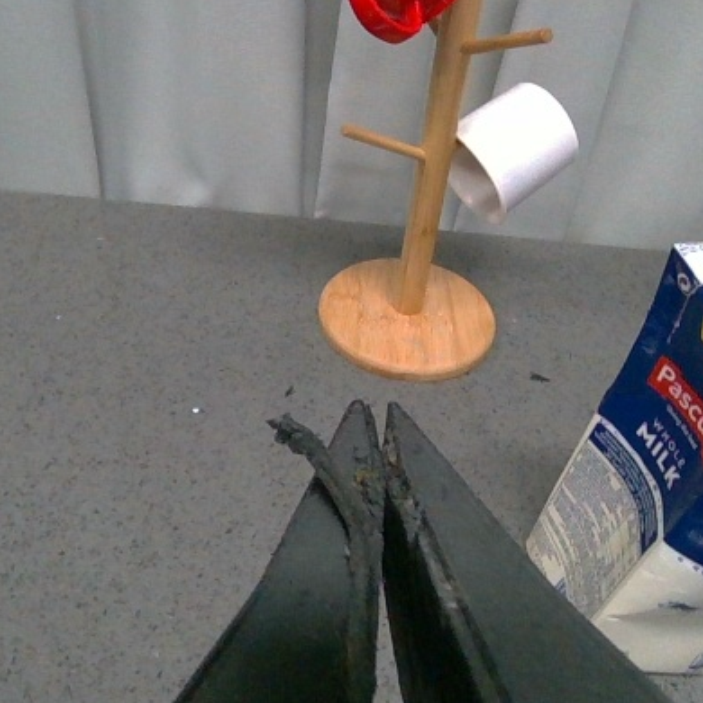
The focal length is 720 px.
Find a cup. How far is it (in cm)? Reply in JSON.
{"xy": [518, 141], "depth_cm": 44.8}
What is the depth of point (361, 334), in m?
0.51
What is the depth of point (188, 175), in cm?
64.7
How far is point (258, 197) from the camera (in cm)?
64.8
